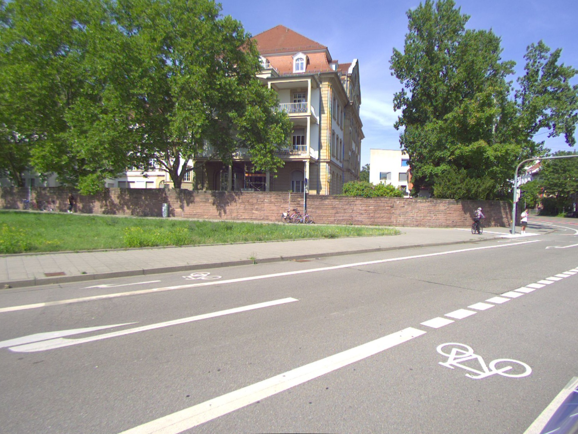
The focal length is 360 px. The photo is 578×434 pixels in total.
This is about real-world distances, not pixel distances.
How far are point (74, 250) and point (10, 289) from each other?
3492 millimetres

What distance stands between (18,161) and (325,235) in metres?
40.5

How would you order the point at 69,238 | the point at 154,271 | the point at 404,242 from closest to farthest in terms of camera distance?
the point at 154,271 → the point at 69,238 → the point at 404,242

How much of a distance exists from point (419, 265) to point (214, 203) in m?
21.7

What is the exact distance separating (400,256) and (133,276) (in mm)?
8268

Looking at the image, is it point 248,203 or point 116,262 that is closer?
point 116,262

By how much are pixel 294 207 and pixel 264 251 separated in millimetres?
16454

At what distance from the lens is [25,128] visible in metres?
30.0

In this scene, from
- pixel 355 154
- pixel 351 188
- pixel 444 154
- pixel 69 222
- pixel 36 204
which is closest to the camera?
pixel 69 222

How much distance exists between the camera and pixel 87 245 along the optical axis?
1070cm

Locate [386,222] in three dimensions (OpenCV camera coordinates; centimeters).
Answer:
(765, 44, 2781)

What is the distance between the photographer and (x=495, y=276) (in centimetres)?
853

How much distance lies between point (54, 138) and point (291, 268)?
1305 inches

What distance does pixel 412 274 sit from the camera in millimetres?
8550

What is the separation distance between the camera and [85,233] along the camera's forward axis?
12922mm

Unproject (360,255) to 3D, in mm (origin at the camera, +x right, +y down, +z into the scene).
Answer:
(2456, 1250, 12226)

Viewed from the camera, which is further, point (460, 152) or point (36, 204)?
point (36, 204)

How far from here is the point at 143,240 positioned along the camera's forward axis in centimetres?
1126

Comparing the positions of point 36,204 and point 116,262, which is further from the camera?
point 36,204

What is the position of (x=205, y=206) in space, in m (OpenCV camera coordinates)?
(-6.88, -0.81, 29.59)

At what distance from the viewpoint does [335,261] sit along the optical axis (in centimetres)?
1067

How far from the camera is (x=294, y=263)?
33.2ft

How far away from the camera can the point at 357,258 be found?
11.3 metres
